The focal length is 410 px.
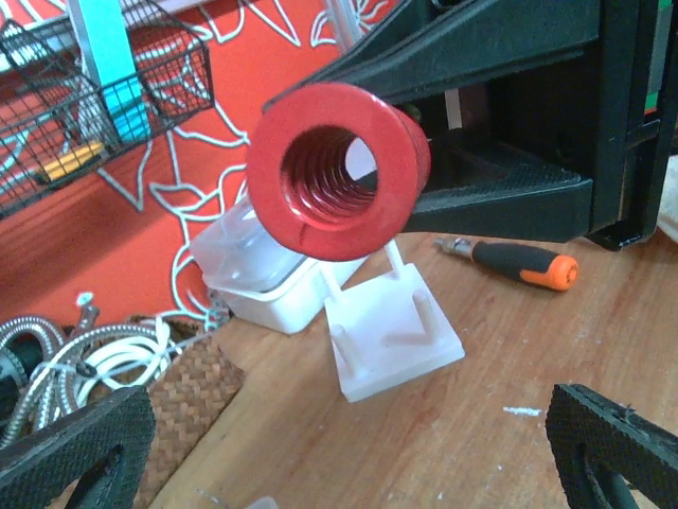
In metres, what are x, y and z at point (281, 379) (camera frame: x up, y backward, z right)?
(-0.130, -0.451, -0.071)

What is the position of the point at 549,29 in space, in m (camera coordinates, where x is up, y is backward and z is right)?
(0.049, -0.086, 0.043)

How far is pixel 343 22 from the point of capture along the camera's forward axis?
2.348 feet

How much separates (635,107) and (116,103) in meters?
0.396

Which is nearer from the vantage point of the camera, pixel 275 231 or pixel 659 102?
pixel 275 231

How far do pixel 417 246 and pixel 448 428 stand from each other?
281 millimetres

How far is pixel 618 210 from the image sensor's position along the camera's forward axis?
11.5 cm

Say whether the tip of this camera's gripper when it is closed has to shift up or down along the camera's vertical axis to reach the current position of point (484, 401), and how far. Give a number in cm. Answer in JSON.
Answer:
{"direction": "down", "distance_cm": 8.3}

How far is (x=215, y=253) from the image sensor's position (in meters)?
0.490

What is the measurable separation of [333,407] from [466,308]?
17.1 cm

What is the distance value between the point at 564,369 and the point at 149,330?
400 mm

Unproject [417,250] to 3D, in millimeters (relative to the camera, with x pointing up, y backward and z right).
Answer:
(12, -557, 96)

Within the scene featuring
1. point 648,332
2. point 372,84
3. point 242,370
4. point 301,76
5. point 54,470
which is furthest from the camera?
point 301,76

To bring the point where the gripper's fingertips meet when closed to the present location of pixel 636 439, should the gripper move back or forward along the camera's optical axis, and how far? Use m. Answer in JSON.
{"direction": "back", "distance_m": 0.030}

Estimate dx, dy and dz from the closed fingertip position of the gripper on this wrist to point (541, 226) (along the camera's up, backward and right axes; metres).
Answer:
(0.043, -0.018, 0.053)

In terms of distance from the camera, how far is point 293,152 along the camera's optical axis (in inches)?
2.73

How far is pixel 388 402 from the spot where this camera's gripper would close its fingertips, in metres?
0.297

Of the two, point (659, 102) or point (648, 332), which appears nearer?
point (659, 102)

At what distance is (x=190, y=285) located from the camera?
594 millimetres

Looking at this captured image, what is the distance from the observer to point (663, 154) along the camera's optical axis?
11.0 cm

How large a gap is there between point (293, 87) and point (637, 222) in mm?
109

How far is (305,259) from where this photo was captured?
0.491 m

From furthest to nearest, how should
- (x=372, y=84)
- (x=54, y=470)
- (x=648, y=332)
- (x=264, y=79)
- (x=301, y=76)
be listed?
(x=301, y=76) → (x=264, y=79) → (x=648, y=332) → (x=372, y=84) → (x=54, y=470)

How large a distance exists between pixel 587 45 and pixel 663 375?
307 mm

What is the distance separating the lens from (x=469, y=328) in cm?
41.1

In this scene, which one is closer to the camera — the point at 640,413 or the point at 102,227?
the point at 640,413

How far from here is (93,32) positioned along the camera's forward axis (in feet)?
1.169
